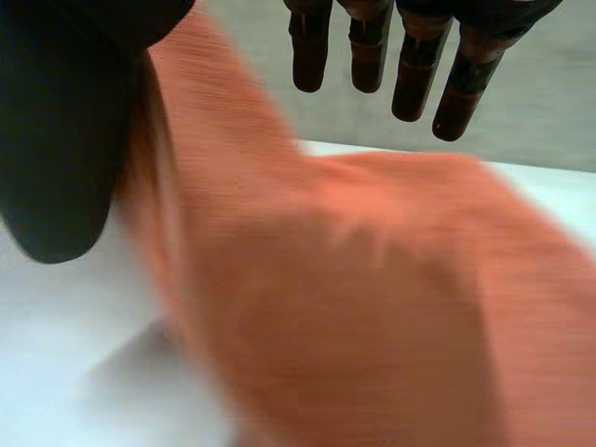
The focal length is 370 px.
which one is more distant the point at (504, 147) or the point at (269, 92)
The point at (269, 92).
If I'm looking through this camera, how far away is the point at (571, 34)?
49.3 cm.
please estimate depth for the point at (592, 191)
42.2 cm.
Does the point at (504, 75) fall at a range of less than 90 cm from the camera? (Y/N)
Y.
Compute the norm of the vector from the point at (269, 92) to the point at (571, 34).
45.7 cm.
